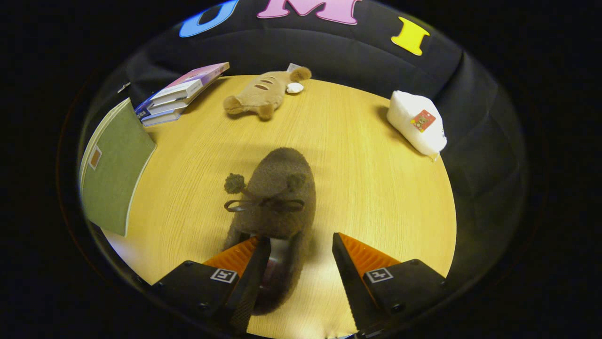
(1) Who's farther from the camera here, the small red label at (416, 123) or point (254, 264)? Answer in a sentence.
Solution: Of the small red label at (416, 123) and point (254, 264), the one sitting further away is the small red label at (416, 123).
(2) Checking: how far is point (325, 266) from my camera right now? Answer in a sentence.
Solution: Point (325, 266) appears at a camera distance of 0.173m.
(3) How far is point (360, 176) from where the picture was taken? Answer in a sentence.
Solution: The estimated depth of point (360, 176) from the camera is 0.256m.
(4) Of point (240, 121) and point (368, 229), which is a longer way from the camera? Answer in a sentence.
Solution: Out of point (240, 121) and point (368, 229), the one further from the camera is point (240, 121).
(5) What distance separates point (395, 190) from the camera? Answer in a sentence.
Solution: The range from the camera to point (395, 190) is 0.248m.
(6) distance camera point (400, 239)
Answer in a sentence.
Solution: The estimated depth of point (400, 239) from the camera is 0.200m.
